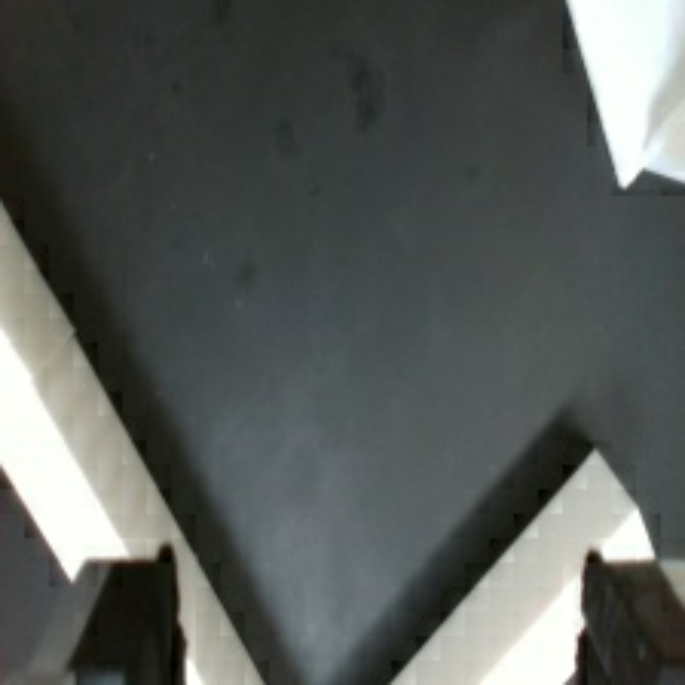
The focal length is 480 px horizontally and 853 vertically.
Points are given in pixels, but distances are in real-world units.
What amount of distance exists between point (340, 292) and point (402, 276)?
0.024 m

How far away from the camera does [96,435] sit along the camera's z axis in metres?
0.178

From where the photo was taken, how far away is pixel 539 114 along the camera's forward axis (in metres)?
0.183

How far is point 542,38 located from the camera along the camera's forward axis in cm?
17.9

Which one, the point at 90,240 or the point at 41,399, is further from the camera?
the point at 90,240

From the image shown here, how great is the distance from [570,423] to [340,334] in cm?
10.0

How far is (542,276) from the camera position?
194 millimetres

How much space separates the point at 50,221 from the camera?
0.181 m

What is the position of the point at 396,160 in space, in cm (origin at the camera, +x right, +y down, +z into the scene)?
(1.8, -3.8, 18.3)

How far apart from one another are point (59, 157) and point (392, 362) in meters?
0.132

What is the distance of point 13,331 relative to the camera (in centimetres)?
15.9

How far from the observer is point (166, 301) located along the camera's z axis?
18.8 cm

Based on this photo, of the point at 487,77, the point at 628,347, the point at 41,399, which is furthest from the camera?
the point at 628,347

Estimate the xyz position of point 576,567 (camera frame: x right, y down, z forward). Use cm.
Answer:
(8.7, 4.9, 18.5)

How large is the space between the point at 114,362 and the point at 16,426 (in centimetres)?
3.8

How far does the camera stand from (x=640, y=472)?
0.210 meters

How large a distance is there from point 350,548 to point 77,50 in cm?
15.1

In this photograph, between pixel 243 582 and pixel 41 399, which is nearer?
pixel 41 399

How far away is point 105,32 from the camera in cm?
17.1

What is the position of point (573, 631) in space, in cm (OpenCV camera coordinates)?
(8.6, 6.3, 18.6)

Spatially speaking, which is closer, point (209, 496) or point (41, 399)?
point (41, 399)

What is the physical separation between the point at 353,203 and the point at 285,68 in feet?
0.121

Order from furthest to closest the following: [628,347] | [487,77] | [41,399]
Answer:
[628,347] > [487,77] > [41,399]
